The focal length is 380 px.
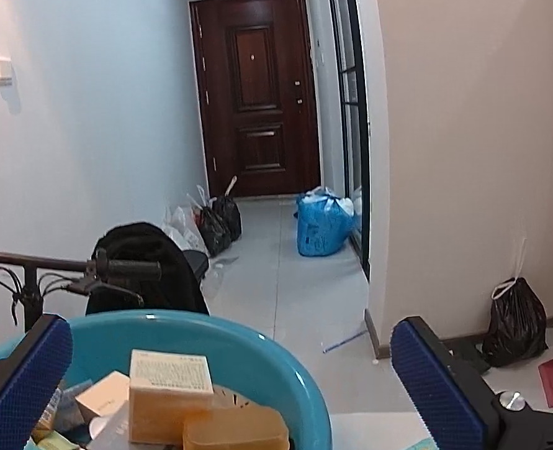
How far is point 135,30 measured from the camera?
208.2 cm

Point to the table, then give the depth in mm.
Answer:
[367,433], 335 mm

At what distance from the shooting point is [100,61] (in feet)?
5.385

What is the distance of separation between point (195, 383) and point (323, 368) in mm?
1394

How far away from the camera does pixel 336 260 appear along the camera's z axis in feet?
8.169

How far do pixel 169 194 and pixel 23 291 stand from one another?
2164 mm

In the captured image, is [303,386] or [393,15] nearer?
[303,386]

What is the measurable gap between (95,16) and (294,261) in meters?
1.908

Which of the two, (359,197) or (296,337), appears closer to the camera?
(296,337)

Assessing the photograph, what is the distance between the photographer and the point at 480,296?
4.659 feet

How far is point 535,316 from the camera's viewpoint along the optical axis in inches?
49.58

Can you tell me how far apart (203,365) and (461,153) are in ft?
4.199

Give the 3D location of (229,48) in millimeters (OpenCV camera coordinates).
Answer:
(-440, -1790, 3567)

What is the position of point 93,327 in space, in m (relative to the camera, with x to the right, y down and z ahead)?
(-0.198, 0.116, 0.376)

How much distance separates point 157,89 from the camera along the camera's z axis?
2.490 meters

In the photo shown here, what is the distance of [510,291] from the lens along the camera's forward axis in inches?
52.54

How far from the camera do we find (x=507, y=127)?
47.37 inches

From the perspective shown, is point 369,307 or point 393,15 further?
point 369,307

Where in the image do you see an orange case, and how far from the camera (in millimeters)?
(237,442), 185 millimeters
